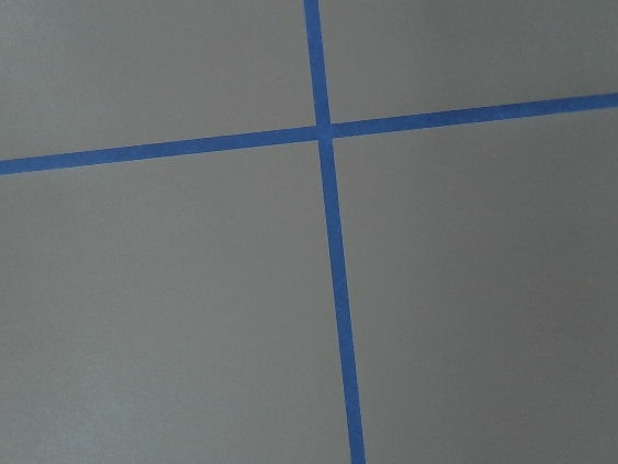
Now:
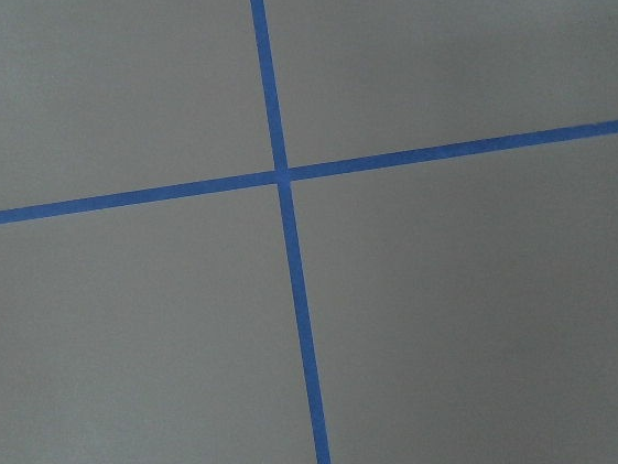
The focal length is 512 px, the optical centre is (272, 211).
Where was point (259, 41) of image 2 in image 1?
out of view
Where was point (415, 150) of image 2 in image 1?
[471, 109]
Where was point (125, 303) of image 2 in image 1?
[148, 264]
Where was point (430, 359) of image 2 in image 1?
[474, 336]
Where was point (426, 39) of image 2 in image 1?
out of view
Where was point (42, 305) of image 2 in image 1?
[59, 263]
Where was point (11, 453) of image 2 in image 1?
[23, 418]
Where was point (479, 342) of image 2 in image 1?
[529, 319]
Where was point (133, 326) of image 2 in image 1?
[157, 289]
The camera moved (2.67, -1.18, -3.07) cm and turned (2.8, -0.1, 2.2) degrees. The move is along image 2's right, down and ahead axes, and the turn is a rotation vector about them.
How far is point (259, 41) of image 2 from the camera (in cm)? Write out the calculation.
Match in image 1: out of view, so can't triangulate
Depth by eye ~ 38.7 cm
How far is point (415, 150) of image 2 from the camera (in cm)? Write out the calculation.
Match in image 1: (471, 109)
Lens distortion: small
With the camera's turn undone = (471, 109) rotated by (-2.8, 0.1, -2.2) degrees = (467, 127)
Parallax in x = 467 - 415 = 52 px
Pixels from centre = 467 - 272 = 195 px
Depth = (focal length * move right - pixels from centre * move ahead) / parallax = (512 * 2.67 - 195 * (-3.07)) / 52 = (1367.04 - (-598.65)) / 52 = 1965.69 / 52 = 37.8 cm
